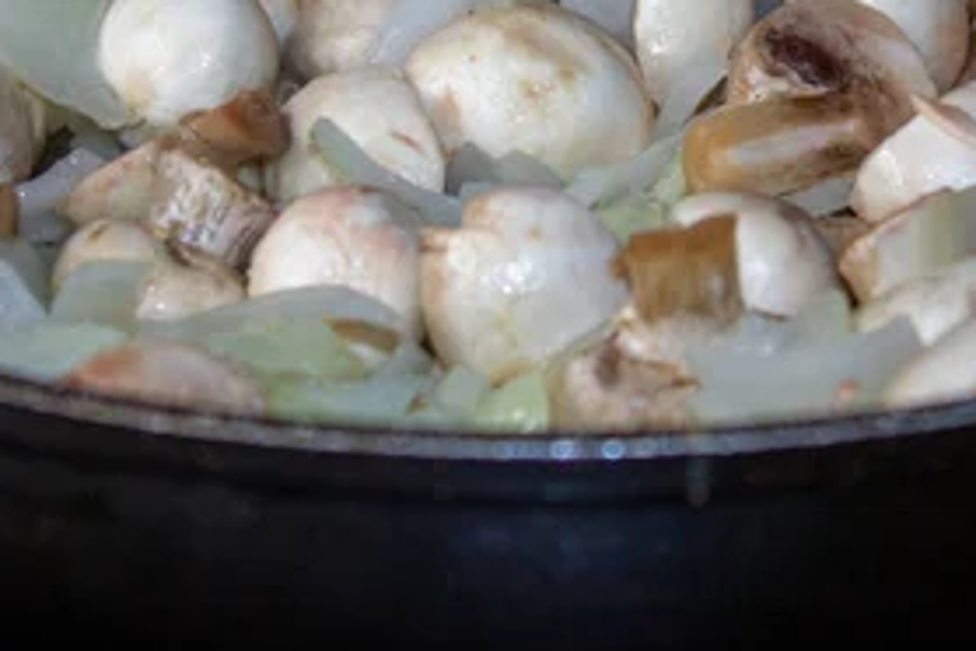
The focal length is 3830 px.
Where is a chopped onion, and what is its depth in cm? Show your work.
Pixel: (799, 376)
Endpoints: (697, 393), (914, 355)
Size in pixels = √((914 - 697)² + (393 - 355)²) = 220 px
Real size ≈ 2.8 cm
Distance from the camera = focal length × real size / size in pixels = 3830 × 2.8 / 220 = 48.7 cm
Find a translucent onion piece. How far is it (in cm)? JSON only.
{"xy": [33, 348], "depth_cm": 49.6}
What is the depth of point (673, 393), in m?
0.477
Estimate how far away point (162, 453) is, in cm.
43.7
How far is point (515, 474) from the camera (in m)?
0.434
